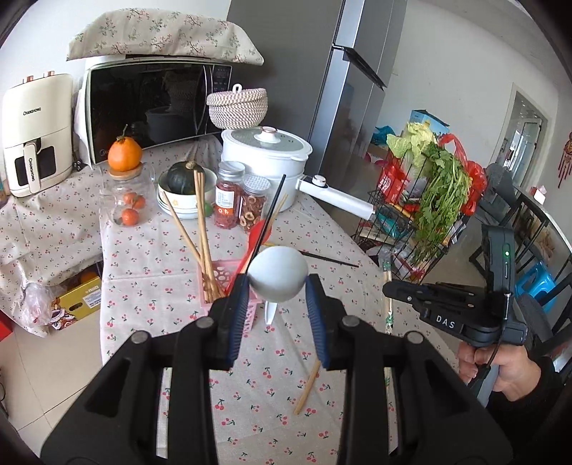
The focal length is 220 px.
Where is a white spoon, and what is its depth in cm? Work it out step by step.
Pixel: (278, 273)
Edges: (257, 297), (298, 250)
Span in the image = sqrt((298 - 257)^2 + (297 - 250)^2) = 62 px
Physical span ≈ 3.7 cm
Distance from the camera = focal length * physical span / span in the image = 220 * 3.7 / 62 = 13.1 cm
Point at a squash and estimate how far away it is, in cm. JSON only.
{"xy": [182, 177], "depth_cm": 46.2}
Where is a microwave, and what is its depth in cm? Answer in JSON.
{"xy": [154, 107], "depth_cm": 45.7}
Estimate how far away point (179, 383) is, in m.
0.046
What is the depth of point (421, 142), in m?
0.417
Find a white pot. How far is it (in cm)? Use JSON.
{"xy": [264, 157], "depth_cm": 45.9}
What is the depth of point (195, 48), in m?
0.413
